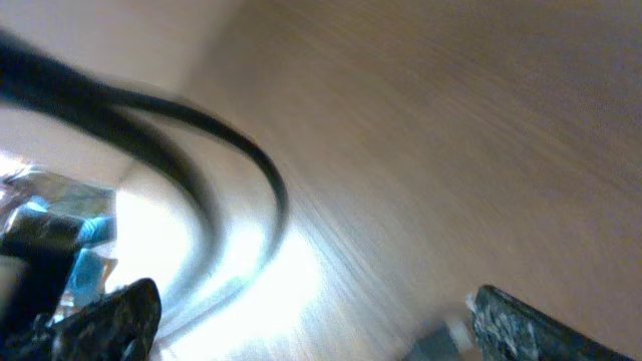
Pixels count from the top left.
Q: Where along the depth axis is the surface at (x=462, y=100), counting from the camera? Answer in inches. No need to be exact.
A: approx. 9 inches
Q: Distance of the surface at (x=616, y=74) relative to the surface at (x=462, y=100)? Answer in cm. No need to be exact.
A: approx. 8 centimetres
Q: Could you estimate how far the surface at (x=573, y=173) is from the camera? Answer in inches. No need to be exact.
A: approx. 7 inches
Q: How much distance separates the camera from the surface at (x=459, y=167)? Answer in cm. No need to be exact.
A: approx. 22 centimetres
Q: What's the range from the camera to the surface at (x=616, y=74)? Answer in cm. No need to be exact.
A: approx. 18 centimetres
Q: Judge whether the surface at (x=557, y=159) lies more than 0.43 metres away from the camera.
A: no
